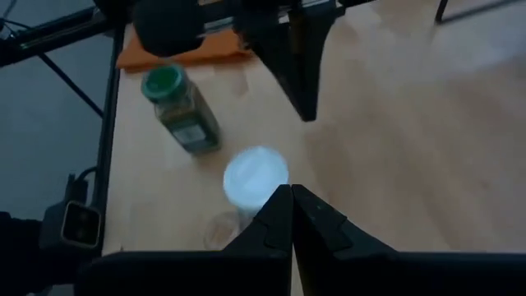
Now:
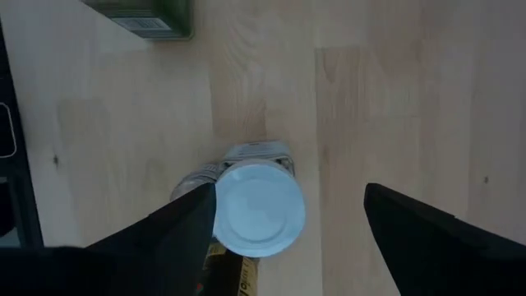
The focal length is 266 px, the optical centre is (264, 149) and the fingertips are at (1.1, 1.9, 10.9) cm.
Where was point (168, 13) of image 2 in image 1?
[202, 123]
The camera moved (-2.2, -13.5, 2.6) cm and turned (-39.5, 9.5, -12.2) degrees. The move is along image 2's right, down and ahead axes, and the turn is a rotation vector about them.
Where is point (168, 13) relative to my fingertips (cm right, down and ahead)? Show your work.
Match in image 1: (202, 123)
Lens distortion: small
Corrected for the turn = (202, 123) rotated by (39.5, -9.5, 12.2) degrees = (148, -159)
Disparity in y = -159 - 13 = -172 px
Pixels from centre = -159 - 149 = -308 px
Depth = (focal length * move down - pixels from centre * move ahead) / disparity = (266 * (-13.5) - (-308) * 2.6) / (-172) = (-3591 - (-800.8)) / (-172) = -2790.2 / (-172) = 16.2 cm
Right of the camera = (x - centre x) * depth / focal length = (168 - 264) * 16.2 / 266 = -5.8 cm
Down from the camera = (y - centre y) * depth / focal length = (13 - 149) * 16.2 / 266 = -8.3 cm
Offset = (right, down, depth) - fingertips = (-5.8, -8.3, 16.2) - (1.1, 1.9, 10.9) = (-6.9, -10.2, 5.3) cm
Would the fingertips close on that exact spot? no
